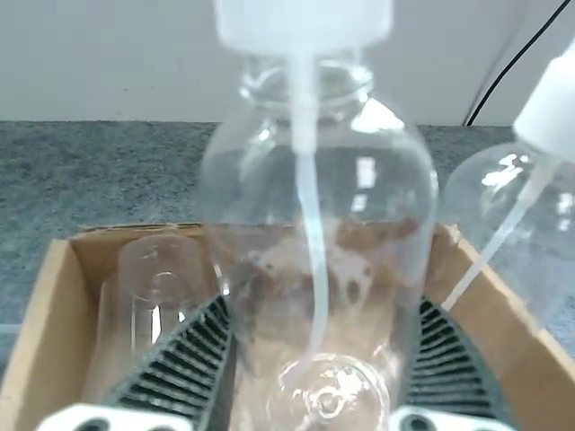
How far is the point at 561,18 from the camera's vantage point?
33.1 centimetres

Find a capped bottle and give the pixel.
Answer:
(314,207)

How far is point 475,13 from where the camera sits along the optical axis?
0.32m
